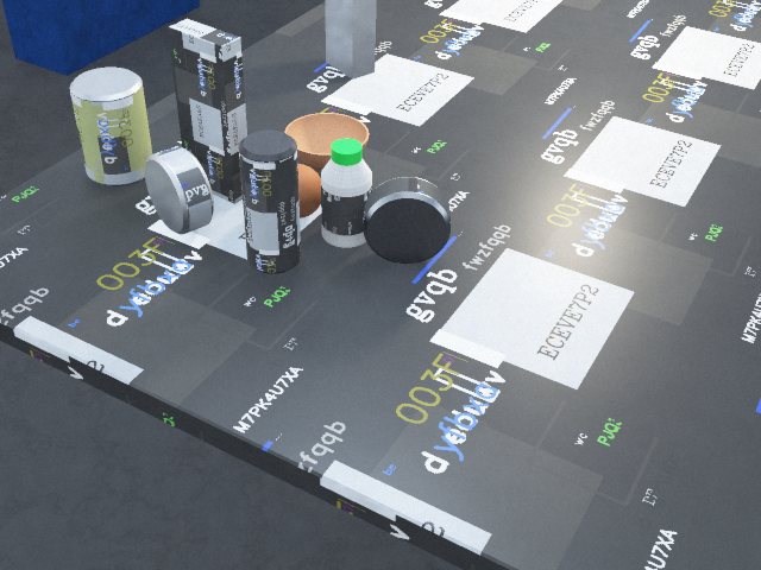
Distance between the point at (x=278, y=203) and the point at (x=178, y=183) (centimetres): 11.3 cm
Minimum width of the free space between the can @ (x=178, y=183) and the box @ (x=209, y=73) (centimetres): 3.3 cm
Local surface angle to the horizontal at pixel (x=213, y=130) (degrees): 90°
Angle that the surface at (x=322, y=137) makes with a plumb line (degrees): 42°
